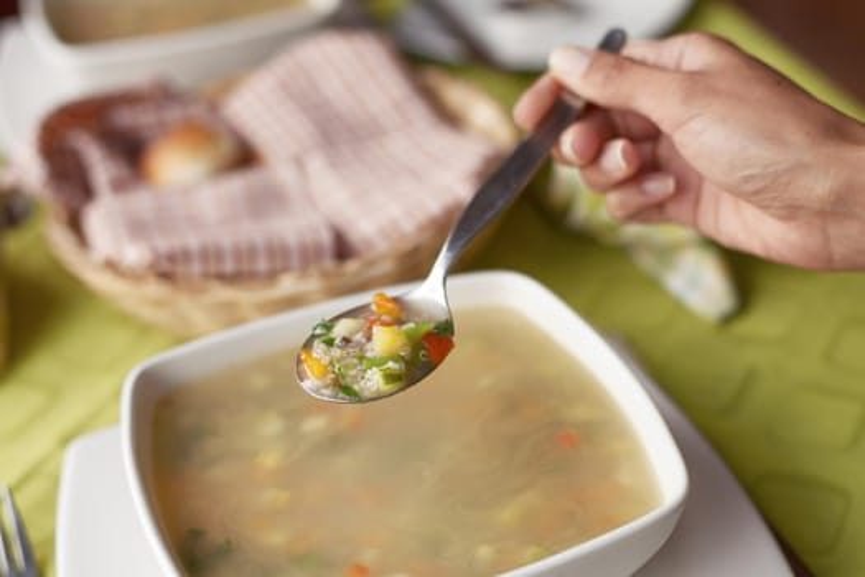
If you measured straight from the metal spoon at column 468, row 229 to the napkin at column 303, row 162 with a ruler, what would you get? No need to be exact. 0.23 m.
Does the gap between the lens and the napkin at column 303, row 162 exceed 0.5 m? True or false? True.
Between the metal spoon and the bread roll, which is further from where the shot was taken? The bread roll.
Give me the depth of the wicker bread basket. No need to be exact. 0.83 m.
